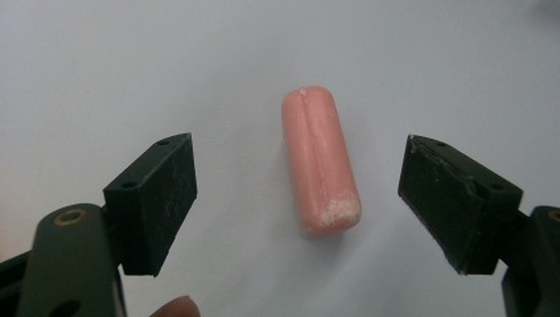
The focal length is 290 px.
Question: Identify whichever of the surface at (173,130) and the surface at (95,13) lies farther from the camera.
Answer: The surface at (95,13)

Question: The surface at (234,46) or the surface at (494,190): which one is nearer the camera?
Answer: The surface at (494,190)

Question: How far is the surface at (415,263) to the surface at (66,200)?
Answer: 23.2 cm

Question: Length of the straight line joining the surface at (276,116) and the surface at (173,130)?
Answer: 7.6 cm

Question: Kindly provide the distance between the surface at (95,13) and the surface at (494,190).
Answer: 31.7 cm

